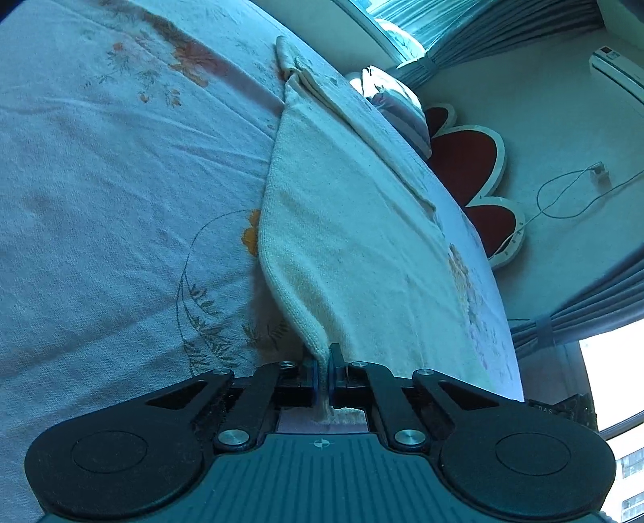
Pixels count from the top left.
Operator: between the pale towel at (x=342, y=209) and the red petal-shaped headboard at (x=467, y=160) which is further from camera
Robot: The red petal-shaped headboard
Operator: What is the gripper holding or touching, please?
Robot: A pale cloth
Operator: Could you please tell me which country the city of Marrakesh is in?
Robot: Morocco
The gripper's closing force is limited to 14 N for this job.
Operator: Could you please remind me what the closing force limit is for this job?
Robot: The closing force limit is 14 N.
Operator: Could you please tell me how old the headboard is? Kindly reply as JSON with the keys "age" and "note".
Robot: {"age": null, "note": "The headboard's age can't be told from the photo."}
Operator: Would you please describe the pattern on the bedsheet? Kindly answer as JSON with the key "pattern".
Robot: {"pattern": "floral, with leafy stems"}
